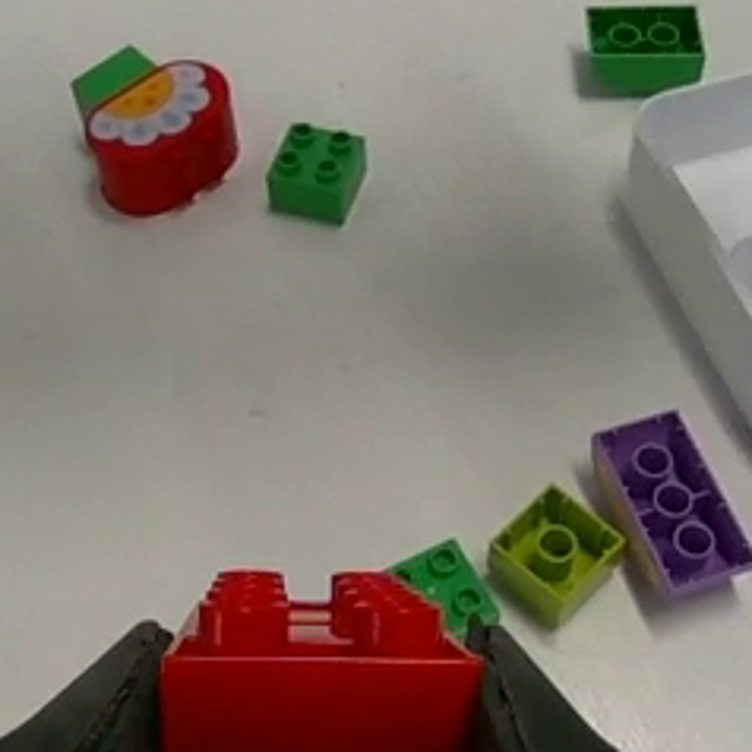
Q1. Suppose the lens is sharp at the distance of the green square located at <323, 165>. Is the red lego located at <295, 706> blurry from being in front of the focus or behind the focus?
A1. in front of the focus

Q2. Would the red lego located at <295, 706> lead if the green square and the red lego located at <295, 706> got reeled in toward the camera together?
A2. yes

